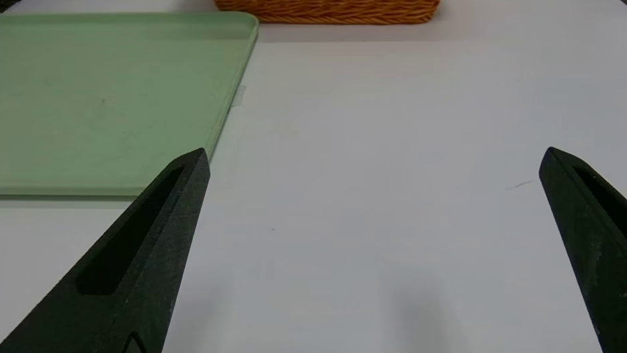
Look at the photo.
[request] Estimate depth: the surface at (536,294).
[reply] Looks like 8.0in.
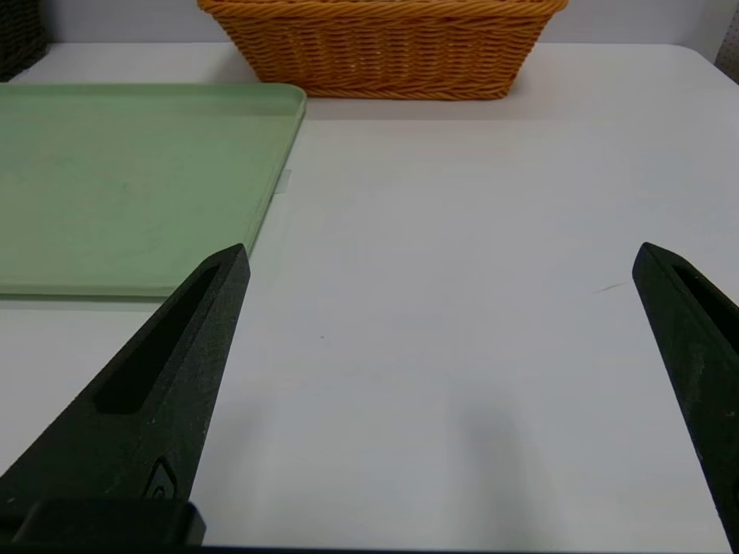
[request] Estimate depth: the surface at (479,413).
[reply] Looks like 8.2in.
